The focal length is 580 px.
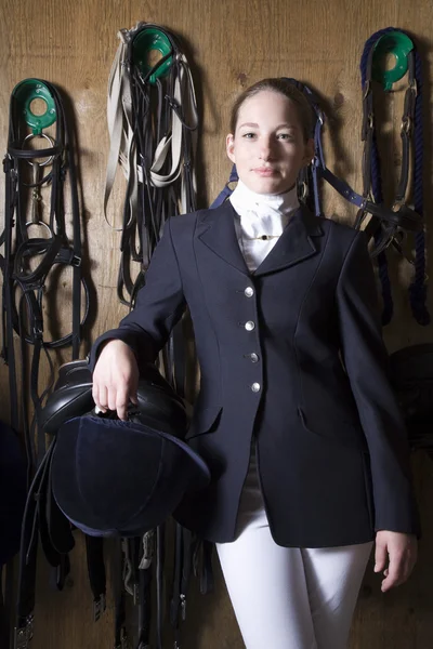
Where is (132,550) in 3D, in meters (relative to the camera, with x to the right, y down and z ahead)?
(-0.23, 0.63, 1.62)

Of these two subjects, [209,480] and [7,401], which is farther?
[7,401]

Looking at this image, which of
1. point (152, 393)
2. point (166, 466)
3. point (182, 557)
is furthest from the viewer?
point (182, 557)

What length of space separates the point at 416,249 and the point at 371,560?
3.05ft

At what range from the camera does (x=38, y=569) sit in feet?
5.74

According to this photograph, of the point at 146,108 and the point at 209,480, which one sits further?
the point at 146,108

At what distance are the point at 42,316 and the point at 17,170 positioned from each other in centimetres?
42

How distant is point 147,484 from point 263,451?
0.70 feet

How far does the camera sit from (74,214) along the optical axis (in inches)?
65.2

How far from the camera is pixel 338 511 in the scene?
1032 millimetres

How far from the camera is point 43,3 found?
164 cm

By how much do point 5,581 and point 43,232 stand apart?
3.37 ft

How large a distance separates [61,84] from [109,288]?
59 centimetres

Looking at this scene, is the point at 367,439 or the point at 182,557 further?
the point at 182,557

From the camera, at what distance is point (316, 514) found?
1.03 m

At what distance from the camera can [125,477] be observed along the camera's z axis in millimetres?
1016

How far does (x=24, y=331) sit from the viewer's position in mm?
1717

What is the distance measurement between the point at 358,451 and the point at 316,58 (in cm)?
114

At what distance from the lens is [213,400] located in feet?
3.60

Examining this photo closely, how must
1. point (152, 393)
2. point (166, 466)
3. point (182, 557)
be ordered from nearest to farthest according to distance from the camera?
1. point (166, 466)
2. point (152, 393)
3. point (182, 557)

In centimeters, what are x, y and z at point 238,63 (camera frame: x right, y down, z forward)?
(6, -74, 164)

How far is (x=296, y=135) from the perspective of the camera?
1075 mm

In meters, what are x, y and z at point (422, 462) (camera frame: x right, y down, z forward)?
(0.61, 0.41, 1.72)
